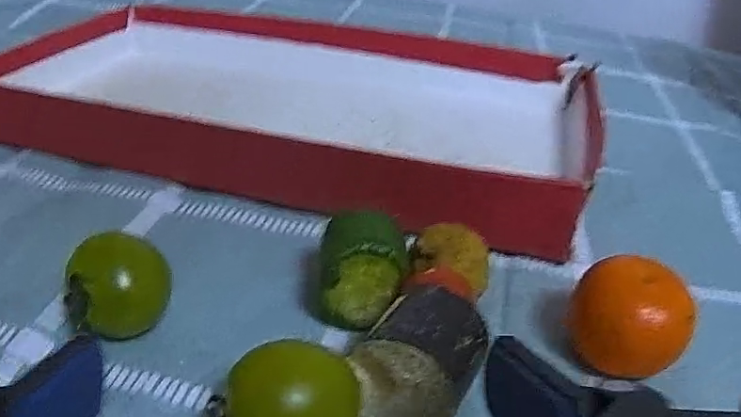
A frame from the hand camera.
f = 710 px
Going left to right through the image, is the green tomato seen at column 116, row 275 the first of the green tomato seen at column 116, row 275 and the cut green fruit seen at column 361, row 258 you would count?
yes
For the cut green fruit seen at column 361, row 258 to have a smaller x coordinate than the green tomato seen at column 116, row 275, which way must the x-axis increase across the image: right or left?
left
